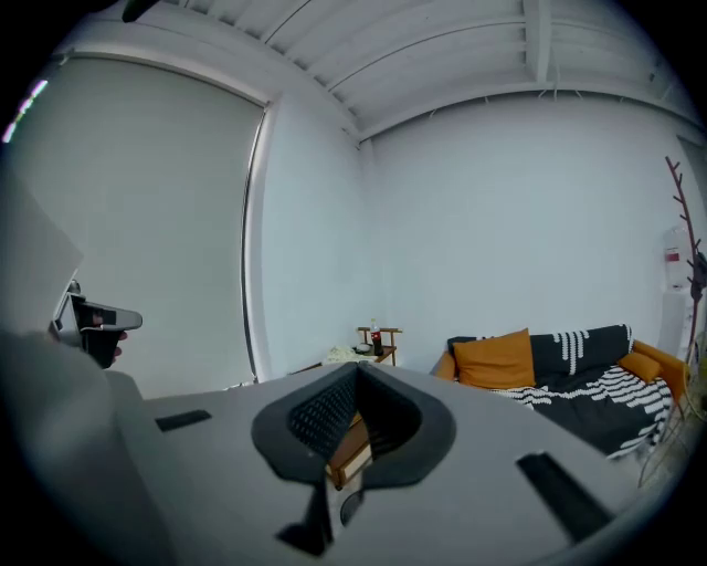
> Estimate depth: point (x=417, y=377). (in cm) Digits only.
8.3
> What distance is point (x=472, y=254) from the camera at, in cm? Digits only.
108.1
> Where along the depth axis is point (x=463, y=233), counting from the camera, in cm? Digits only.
111.1
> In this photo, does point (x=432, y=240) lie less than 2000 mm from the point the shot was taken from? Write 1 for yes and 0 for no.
1
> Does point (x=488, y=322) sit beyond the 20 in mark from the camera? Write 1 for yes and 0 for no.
1
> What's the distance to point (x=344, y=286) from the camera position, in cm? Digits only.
114.9
